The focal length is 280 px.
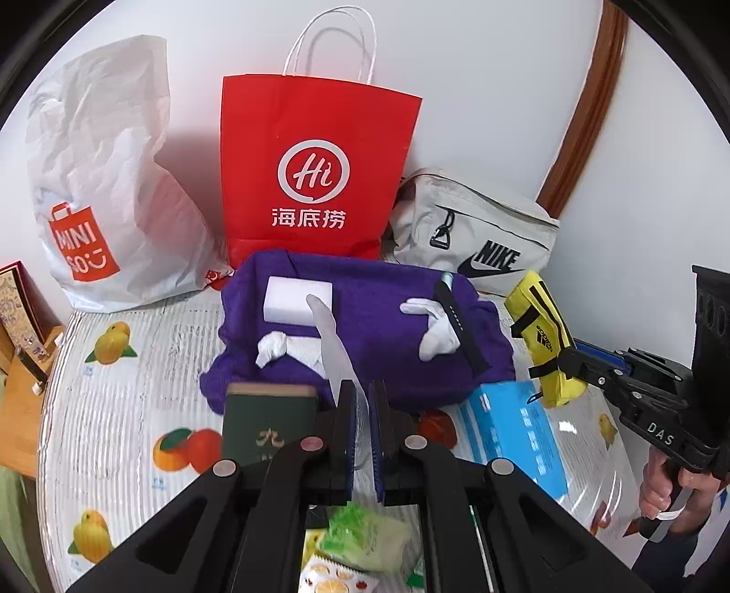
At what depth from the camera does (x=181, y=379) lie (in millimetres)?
258

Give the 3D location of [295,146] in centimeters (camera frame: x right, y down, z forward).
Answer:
(-7.3, -19.3, 26.8)

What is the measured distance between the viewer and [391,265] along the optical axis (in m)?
0.411

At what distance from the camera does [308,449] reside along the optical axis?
0.076 m

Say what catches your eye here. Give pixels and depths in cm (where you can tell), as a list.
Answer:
- dark strap (459,326): 35.2 cm
- white block (299,301)
- knotted white cloth (276,349): 29.1 cm
- grey Nike bag (475,233): 40.9 cm
- thin clear plastic bag (331,338)
- dark green box (263,427): 19.5 cm

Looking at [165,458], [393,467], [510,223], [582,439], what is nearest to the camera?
[393,467]

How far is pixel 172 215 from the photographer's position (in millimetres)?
249

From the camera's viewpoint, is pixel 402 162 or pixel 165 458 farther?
pixel 402 162

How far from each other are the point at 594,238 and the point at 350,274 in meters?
0.605

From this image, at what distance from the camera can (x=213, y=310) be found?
0.328 meters

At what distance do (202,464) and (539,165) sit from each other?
32.94 inches

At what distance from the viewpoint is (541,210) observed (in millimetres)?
452

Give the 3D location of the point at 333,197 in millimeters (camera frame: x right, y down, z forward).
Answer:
(-34, -151, 331)

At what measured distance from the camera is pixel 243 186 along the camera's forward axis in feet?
0.961

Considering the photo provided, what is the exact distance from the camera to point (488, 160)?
0.477 meters

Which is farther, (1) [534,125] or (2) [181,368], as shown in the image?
(1) [534,125]

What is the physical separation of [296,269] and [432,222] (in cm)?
22.2

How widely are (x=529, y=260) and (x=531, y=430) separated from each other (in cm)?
33.0
